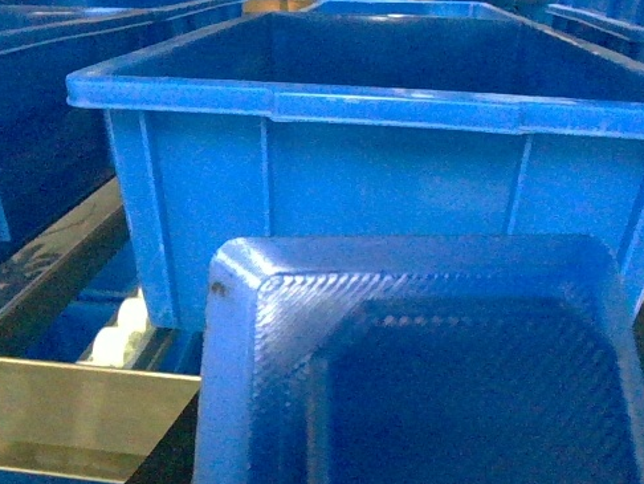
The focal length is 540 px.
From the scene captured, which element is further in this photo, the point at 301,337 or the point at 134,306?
the point at 134,306

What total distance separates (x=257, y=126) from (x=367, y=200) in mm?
70

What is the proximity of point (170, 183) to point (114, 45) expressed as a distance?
34.8 cm

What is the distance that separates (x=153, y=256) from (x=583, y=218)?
0.250 m

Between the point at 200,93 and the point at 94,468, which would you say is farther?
the point at 94,468

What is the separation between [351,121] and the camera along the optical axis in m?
0.256

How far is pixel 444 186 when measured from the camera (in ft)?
0.920

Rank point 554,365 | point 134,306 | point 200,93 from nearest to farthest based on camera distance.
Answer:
point 554,365 < point 200,93 < point 134,306

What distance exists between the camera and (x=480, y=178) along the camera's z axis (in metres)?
0.276

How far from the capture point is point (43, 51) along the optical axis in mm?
458

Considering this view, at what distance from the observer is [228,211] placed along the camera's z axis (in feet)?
1.011

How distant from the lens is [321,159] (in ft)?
0.927

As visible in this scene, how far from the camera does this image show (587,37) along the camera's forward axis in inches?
29.27

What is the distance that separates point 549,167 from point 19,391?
1.064 ft

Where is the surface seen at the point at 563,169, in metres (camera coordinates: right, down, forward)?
(0.123, -0.037, 0.270)

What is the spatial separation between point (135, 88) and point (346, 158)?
11.1 centimetres

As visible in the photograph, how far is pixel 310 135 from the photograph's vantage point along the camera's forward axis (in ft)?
0.908

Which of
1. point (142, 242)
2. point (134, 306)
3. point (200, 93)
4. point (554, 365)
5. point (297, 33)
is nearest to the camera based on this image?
point (554, 365)

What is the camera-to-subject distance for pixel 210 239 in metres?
0.320

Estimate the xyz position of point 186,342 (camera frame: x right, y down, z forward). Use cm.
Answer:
(-9.3, 6.9, 36.7)

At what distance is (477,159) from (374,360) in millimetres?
220

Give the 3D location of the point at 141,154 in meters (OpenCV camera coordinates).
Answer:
(-0.100, -0.048, 0.298)
